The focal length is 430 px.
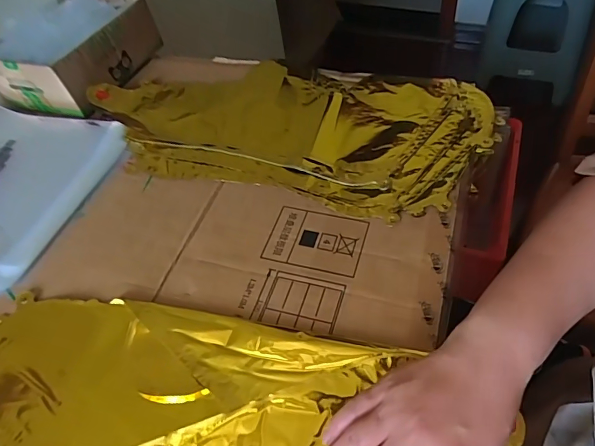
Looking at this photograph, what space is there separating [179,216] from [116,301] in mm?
103

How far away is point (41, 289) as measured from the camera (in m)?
0.424

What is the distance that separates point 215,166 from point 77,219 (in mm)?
148

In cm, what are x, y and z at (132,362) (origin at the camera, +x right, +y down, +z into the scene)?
(-12.9, 11.1, 35.6)

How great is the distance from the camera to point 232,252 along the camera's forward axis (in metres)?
0.420

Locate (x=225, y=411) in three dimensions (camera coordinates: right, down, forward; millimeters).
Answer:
(-52, 140, 323)

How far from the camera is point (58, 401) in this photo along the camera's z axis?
349 millimetres

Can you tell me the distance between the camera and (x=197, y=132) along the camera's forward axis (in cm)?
52.9

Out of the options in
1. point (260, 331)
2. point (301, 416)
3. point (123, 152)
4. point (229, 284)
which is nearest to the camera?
point (301, 416)

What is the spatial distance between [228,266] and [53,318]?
6.05 inches

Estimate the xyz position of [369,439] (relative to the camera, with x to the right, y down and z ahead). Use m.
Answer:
(0.045, 0.134, 0.261)

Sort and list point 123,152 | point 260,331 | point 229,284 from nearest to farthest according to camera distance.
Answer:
point 260,331 < point 229,284 < point 123,152

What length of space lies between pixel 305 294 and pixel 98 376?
0.175 meters

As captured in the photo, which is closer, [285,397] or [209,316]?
[285,397]

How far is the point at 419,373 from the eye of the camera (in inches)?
10.77

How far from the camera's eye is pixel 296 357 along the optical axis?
1.121ft

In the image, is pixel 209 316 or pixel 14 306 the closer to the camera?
pixel 209 316

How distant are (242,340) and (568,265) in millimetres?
259

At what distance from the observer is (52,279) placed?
428 mm

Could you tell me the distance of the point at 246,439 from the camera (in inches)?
12.16

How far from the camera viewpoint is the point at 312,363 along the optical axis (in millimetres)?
335

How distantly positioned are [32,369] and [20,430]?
0.048m
